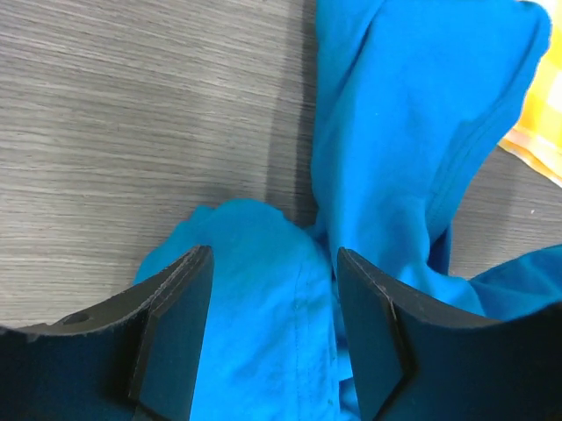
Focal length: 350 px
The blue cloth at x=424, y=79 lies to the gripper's right.
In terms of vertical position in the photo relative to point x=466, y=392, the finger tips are further up.
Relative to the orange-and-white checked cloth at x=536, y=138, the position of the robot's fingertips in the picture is lower.
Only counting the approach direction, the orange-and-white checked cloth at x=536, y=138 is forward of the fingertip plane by 13 centimeters.
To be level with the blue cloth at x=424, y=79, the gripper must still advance 9 centimeters.
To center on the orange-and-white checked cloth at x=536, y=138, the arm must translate right.
